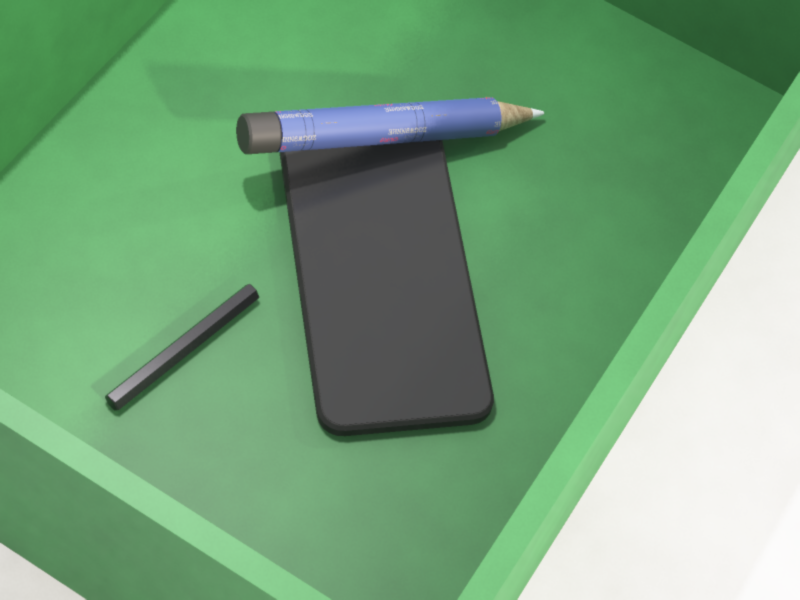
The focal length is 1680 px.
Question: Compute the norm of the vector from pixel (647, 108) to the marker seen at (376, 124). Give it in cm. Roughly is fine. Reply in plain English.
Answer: About 14cm.

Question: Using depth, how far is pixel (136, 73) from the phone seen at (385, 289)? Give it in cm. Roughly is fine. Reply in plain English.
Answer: They're about 16cm apart.

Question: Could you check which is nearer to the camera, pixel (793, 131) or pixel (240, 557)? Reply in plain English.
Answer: That's pixel (240, 557).

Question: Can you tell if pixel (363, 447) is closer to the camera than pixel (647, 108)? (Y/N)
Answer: Y.

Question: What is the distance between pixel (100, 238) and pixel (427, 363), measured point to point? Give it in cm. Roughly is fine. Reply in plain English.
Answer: roughly 15cm

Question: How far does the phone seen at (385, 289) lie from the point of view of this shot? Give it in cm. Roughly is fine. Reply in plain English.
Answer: Maybe 72cm.

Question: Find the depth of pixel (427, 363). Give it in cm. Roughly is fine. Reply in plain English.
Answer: Close to 70cm.

